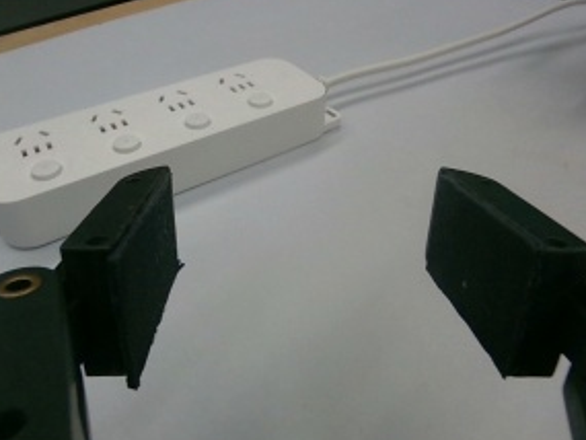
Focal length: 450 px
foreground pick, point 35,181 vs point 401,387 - Point 401,387.
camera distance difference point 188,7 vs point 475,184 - 38.9 centimeters.
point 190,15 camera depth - 47.1 centimeters.
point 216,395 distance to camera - 16.6 centimeters.
